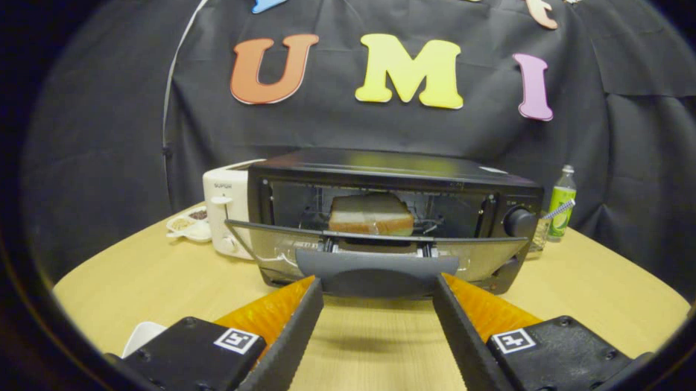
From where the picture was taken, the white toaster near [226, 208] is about 35.3 cm away.
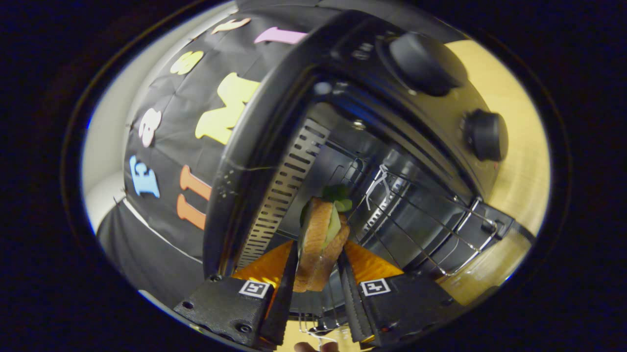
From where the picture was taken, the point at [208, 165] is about 55.5 cm away.
